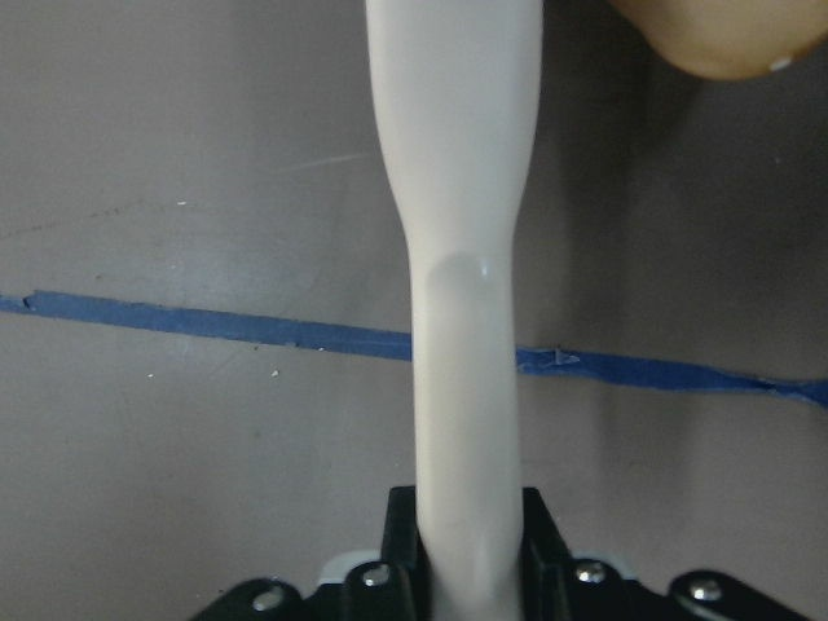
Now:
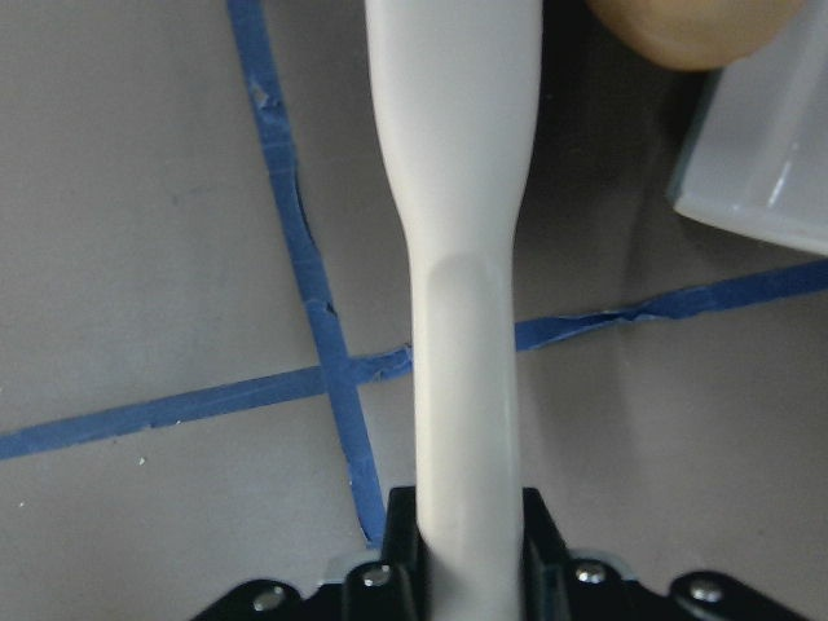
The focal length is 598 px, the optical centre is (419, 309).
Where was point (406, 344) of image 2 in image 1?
[558, 347]
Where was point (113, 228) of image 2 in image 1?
[329, 154]
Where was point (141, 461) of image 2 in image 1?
[275, 373]
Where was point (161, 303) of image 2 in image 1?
[347, 236]
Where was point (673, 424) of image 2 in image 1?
[787, 508]
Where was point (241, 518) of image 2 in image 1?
[344, 456]
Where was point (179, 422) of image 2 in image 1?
[321, 349]
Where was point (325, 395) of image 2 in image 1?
hidden
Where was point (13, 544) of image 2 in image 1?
[129, 409]
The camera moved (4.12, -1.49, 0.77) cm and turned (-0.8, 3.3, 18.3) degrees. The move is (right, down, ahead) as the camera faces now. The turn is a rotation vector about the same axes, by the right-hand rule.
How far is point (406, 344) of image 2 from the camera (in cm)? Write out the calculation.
Match in image 1: (558, 347)
Lens distortion: small
Without the rotation = (558, 347) rotated by (0.8, -3.3, -18.3) degrees = (526, 299)
Disparity in x = 526 - 406 = 120 px
Pixels from centre = 526 - 419 = 107 px
Depth = (focal length · move right - pixels from centre · move ahead) / disparity = (598 · 4.12 - 107 · 0.77) / 120 = (2463.76 - 82.39) / 120 = 2381.37 / 120 = 19.8 cm
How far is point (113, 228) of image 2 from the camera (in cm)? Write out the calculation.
Match in image 1: (329, 154)
Lens distortion: small
Without the rotation = (329, 154) rotated by (0.8, -3.3, -18.3) degrees = (247, 185)
Disparity in x = 247 - 113 = 134 px
Pixels from centre = 247 - 419 = -172 px
Depth = (focal length · move right - pixels from centre · move ahead) / disparity = (598 · 4.12 - (-172) · 0.77) / 134 = (2463.76 - (-132.44)) / 134 = 2596.2 / 134 = 19.4 cm
